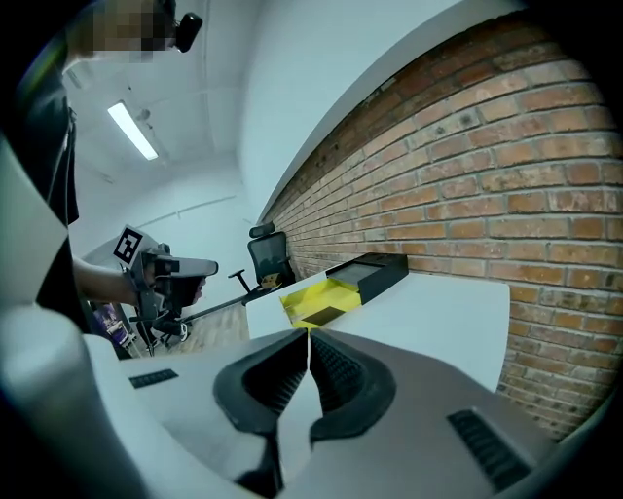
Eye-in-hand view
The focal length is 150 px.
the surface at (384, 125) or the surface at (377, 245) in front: the surface at (384, 125)
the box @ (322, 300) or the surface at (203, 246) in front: the box @ (322, 300)
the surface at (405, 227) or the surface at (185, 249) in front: the surface at (405, 227)
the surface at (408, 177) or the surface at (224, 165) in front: the surface at (408, 177)
